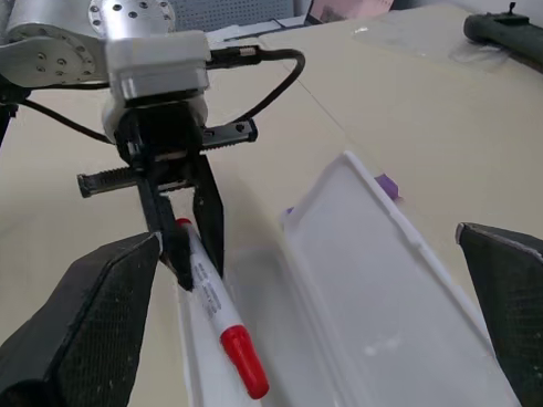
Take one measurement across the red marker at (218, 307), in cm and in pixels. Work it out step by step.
Physical span ≈ 8.1 cm
Edge pixels: (191, 252), (263, 396)
Span in pixels = √((263 - 191)² + (396 - 252)²) = 161 px
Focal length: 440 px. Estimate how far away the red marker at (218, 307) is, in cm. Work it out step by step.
Distance from the camera = focal length × physical span / span in pixels = 440 × 8.1 / 161 = 22.1 cm
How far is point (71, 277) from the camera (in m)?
0.07
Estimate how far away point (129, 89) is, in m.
0.20
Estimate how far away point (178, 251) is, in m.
0.23
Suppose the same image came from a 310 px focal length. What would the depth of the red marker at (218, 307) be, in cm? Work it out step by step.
Distance from the camera = focal length × physical span / span in pixels = 310 × 8.1 / 161 = 15.6 cm
